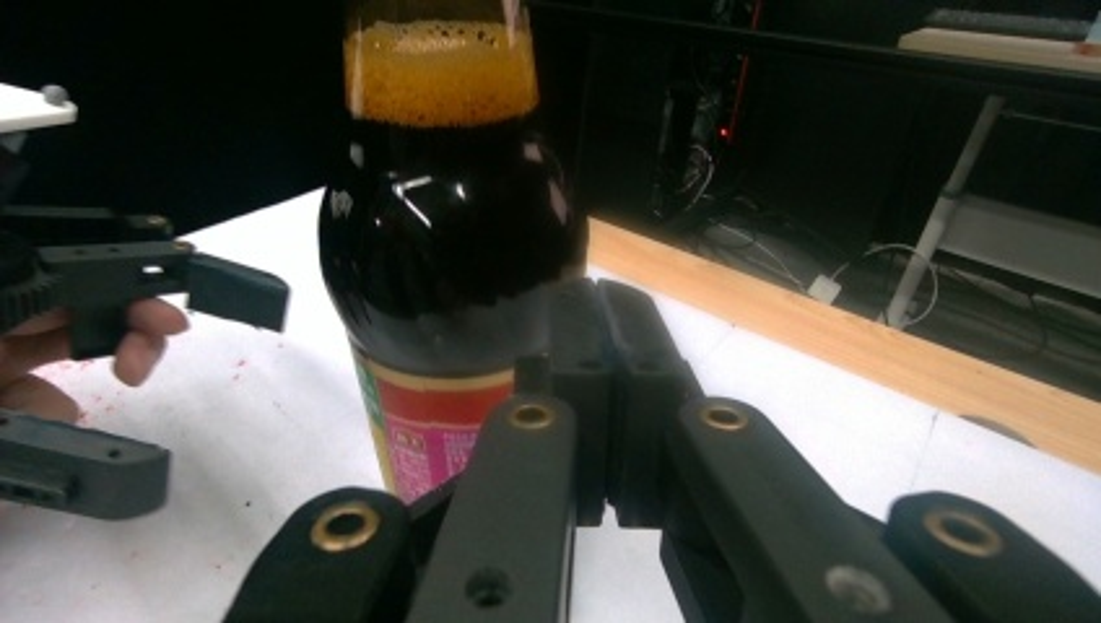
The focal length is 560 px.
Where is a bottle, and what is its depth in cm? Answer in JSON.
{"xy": [453, 229], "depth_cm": 11.1}
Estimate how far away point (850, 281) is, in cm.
158.2
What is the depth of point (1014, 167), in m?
1.255
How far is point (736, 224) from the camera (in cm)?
192.1
